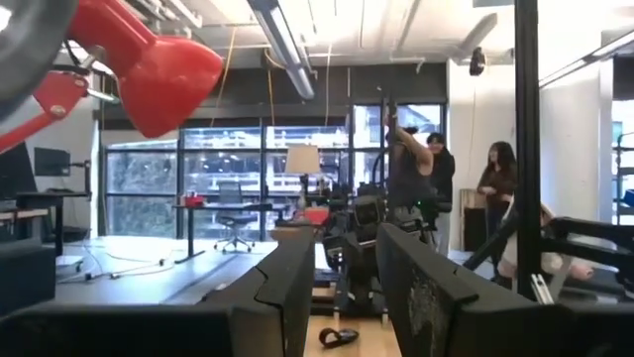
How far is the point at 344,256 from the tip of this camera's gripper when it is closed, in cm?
50.1

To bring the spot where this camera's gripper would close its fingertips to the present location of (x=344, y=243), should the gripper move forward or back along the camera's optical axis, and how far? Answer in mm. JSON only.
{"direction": "forward", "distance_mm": 480}

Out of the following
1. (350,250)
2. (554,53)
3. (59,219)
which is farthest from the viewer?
(554,53)

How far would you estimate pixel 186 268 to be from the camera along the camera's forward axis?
13.418ft

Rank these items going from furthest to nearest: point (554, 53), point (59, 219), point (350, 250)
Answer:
point (554, 53)
point (59, 219)
point (350, 250)

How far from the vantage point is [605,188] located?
12.915ft

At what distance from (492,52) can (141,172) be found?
5732mm

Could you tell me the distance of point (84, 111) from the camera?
488.0 centimetres

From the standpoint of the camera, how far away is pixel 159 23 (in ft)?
12.462

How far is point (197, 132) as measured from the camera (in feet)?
17.055

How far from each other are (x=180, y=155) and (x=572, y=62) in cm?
565.1

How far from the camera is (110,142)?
17.204 feet

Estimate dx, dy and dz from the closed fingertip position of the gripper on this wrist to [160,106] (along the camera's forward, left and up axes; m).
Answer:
(0.218, 0.172, 0.096)

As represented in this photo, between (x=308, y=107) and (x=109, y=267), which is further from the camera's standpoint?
(x=308, y=107)

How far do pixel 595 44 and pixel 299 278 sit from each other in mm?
5322

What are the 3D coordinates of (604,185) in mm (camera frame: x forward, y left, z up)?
(3934, -3543, -55)

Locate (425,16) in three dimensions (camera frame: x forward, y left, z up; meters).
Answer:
(3.880, -1.296, 2.009)

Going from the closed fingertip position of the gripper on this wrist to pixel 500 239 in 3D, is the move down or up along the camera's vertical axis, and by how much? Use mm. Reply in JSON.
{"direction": "down", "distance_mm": 107}

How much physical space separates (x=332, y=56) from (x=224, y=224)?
10.147 ft

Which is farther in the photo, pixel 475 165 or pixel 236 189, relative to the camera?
pixel 236 189

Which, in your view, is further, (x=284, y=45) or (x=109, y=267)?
(x=109, y=267)

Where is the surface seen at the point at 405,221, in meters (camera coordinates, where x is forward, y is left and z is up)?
(0.583, -0.157, -0.073)

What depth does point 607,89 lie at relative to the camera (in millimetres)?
3953

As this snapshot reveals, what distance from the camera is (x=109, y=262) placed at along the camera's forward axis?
4.150 m

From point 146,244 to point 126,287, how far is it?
169.5cm

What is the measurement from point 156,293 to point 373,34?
159.79 inches

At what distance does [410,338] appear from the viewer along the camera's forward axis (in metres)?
0.079
